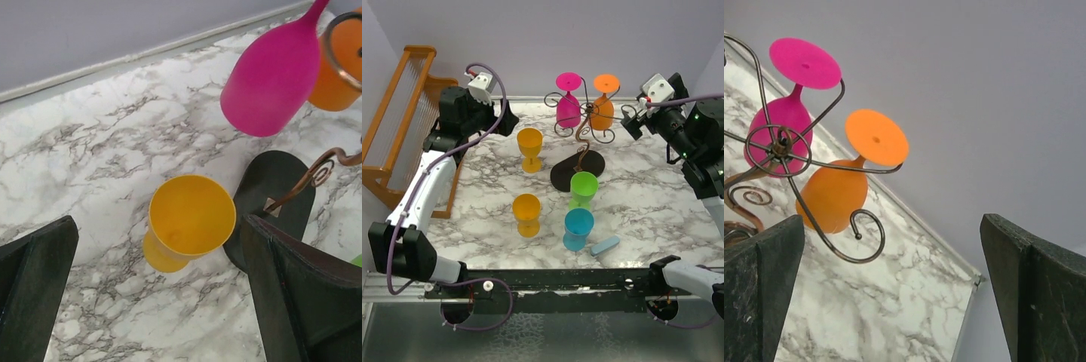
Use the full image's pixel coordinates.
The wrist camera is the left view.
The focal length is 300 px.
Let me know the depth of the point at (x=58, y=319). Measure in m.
About 0.369 meters.
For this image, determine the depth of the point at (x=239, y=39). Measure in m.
About 0.639 meters.
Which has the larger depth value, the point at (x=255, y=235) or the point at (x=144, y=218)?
The point at (x=144, y=218).
